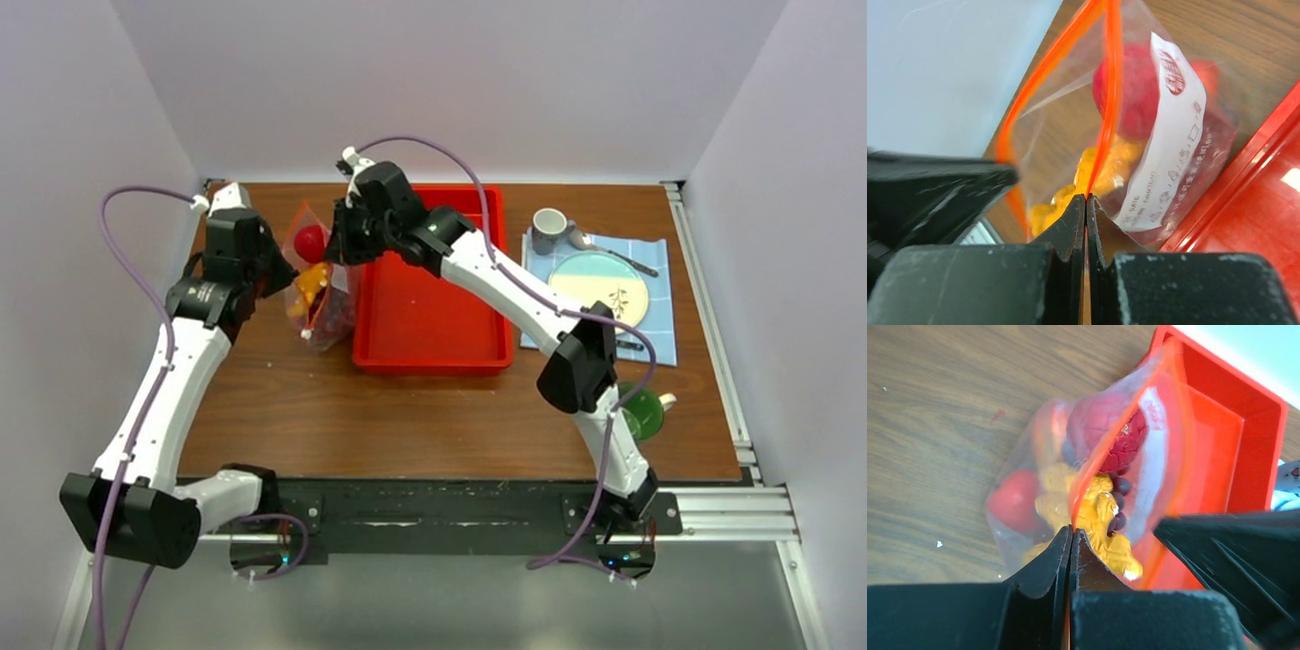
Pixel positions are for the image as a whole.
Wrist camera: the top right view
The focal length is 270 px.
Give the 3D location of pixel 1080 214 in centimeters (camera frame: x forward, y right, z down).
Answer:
(10.8, -0.3, 1.9)

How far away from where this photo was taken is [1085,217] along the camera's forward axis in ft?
0.358

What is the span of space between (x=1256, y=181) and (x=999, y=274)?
1.109 ft

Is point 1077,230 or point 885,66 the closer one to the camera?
point 1077,230

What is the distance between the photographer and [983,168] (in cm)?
16.2

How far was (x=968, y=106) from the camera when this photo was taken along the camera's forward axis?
515mm

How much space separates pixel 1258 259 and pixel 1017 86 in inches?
21.68

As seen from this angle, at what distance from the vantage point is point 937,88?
45.4 cm

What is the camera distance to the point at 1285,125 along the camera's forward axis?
0.853 feet

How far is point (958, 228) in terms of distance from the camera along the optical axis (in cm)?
16.1

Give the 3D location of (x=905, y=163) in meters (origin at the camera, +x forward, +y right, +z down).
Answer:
(0.144, -0.100, -0.002)

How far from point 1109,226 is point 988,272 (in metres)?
0.067

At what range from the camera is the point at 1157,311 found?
0.095 ft

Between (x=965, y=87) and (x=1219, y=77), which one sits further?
(x=965, y=87)

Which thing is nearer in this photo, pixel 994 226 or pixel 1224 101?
pixel 1224 101

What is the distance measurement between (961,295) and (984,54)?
52.1 cm

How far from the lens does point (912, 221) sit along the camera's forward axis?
0.144 metres

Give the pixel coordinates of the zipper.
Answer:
(1108, 101)
